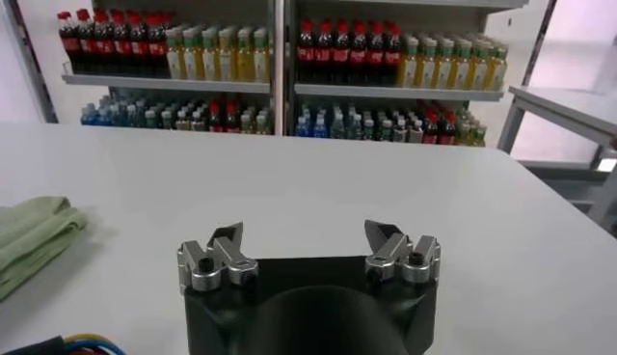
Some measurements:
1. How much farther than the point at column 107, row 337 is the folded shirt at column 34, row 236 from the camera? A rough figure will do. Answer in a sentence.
The front-to-back separation from the point at column 107, row 337 back to the folded shirt at column 34, row 236 is 64 millimetres.
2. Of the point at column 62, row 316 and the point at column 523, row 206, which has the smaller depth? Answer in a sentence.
Comparing the point at column 62, row 316 with the point at column 523, row 206, the nearer to the camera is the point at column 62, row 316.
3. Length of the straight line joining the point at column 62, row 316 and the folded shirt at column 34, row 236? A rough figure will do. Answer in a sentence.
The actual distance between the point at column 62, row 316 and the folded shirt at column 34, row 236 is close to 97 millimetres.
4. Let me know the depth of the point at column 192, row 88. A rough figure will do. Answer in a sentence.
The point at column 192, row 88 lies at roughly 1343 millimetres from the camera.
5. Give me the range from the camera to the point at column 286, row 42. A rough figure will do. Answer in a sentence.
The point at column 286, row 42 sits 1203 millimetres from the camera.
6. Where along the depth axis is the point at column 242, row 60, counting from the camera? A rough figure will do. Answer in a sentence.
The distance from the camera to the point at column 242, row 60 is 1328 millimetres.
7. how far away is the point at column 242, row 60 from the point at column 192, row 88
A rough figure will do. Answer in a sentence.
The point at column 242, row 60 lies at a distance from the point at column 192, row 88 of about 243 millimetres.
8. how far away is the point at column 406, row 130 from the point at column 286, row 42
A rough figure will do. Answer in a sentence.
The direct distance between the point at column 286, row 42 and the point at column 406, row 130 works out to 626 millimetres.
